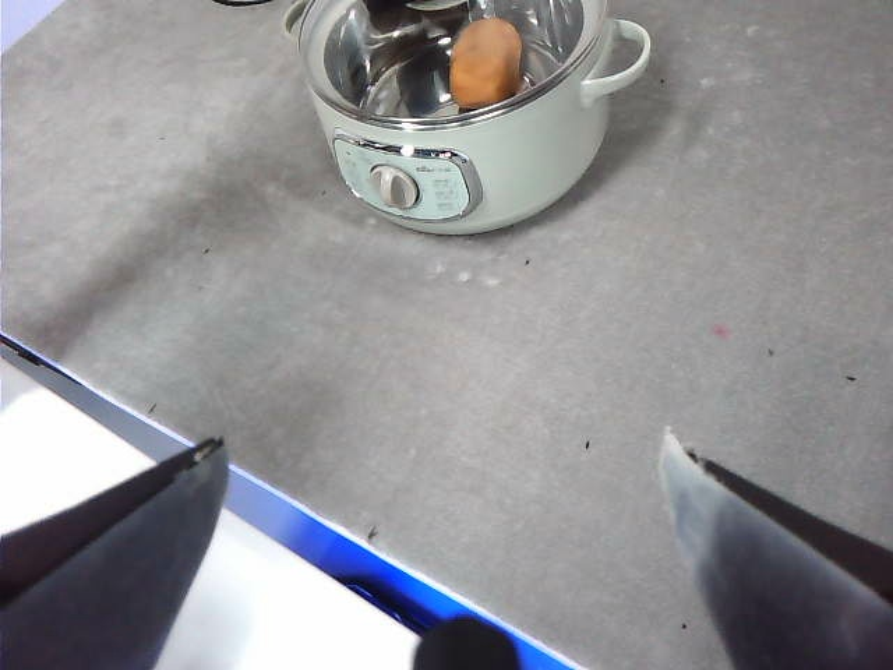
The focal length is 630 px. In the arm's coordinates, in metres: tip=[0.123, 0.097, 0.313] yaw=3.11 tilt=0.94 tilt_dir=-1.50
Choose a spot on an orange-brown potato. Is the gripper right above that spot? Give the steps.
Orange-brown potato: pixel (487, 63)
Spot straight below the gripper: (522, 633)
Gap right in the picture ≈ -0.003 m
Gap up in the picture ≈ 0.404 m
Picture right, in the arm's axes = (cos(yaw), sin(yaw)) = (cos(3.11), sin(3.11)) = (-1.000, 0.032)
Picture up, in the arm's axes = (-sin(yaw), cos(yaw)) = (-0.032, -1.000)
Move = gap right * picture right + gap up * picture up = -0.003 * (-1.000, 0.032) + 0.404 * (-0.032, -1.000) = (-0.010, -0.404) m
Target = tip + move = (0.123, 0.097) + (-0.010, -0.404) = (0.113, -0.307) m
Distance to move = sqrt((-0.010)^2 + (-0.404)^2) = 0.404 m
Lined up (within 0.02 m)? 0.404 >= 0.02, so no
